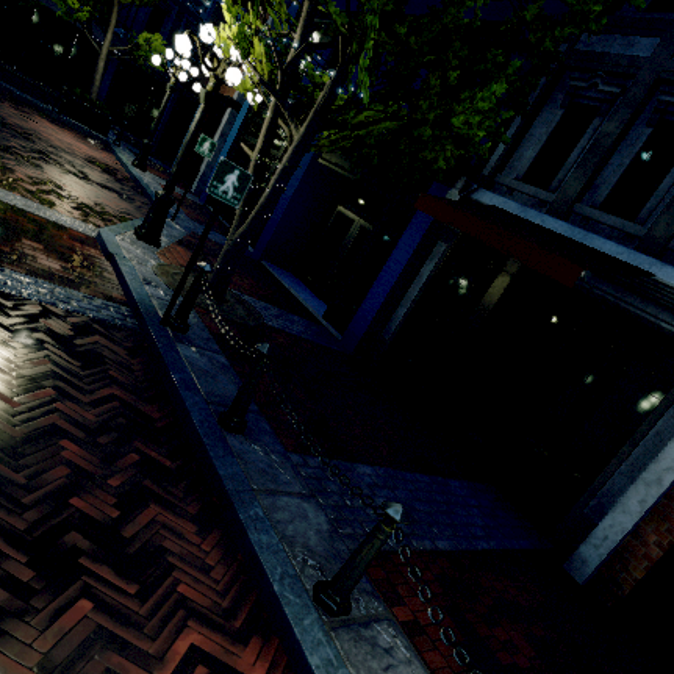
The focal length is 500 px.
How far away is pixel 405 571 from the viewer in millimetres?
3953

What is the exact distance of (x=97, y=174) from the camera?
515 inches

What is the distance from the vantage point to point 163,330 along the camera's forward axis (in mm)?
5881

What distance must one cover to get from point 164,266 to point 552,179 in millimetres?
6355

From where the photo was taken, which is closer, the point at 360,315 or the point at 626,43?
the point at 626,43

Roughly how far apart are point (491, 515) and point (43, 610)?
16.7 feet

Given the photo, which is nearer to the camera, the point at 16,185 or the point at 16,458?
the point at 16,458

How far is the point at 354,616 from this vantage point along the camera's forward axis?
3130 mm

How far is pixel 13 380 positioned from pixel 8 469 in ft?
3.45

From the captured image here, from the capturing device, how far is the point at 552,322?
885 cm

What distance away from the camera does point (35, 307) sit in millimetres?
5145

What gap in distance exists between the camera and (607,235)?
7.23 meters

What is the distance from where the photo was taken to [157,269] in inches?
312

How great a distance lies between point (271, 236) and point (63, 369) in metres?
9.55

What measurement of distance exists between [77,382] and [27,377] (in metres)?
0.37

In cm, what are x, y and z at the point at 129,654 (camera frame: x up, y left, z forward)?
(-156, 102, 234)

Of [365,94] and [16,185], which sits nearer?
[365,94]

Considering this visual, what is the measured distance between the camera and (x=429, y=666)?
307 cm

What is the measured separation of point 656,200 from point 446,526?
5.30 meters

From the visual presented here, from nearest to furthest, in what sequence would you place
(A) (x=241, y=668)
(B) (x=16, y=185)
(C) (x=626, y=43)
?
(A) (x=241, y=668), (C) (x=626, y=43), (B) (x=16, y=185)

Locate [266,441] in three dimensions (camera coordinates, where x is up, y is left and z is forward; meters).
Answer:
(-1.03, 0.66, 4.75)

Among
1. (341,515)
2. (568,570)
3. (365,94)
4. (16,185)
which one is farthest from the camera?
(16,185)

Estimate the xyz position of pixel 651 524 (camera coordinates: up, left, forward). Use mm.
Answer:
(-2191, -3661, 5375)
